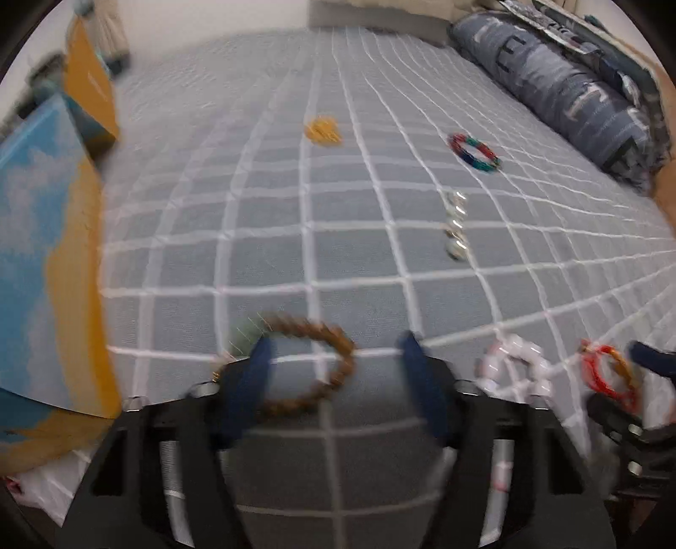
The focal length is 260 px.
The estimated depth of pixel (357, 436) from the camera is 9.4 cm.
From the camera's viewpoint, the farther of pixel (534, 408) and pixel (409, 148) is pixel (409, 148).
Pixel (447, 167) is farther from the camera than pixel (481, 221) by 3.7 cm.
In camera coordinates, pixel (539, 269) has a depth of 14.9 cm.
